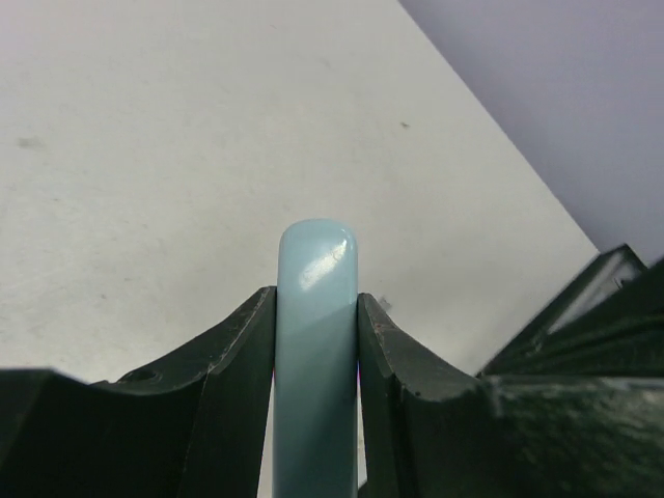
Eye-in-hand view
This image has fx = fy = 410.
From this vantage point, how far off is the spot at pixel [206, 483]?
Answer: 7.4 centimetres
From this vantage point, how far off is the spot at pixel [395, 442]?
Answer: 6.1 centimetres
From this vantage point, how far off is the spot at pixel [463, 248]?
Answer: 53.3 centimetres
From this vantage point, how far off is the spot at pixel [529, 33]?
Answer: 61.5 centimetres
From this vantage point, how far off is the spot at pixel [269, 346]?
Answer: 12.9 centimetres
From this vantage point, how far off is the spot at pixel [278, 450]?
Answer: 12.3 centimetres
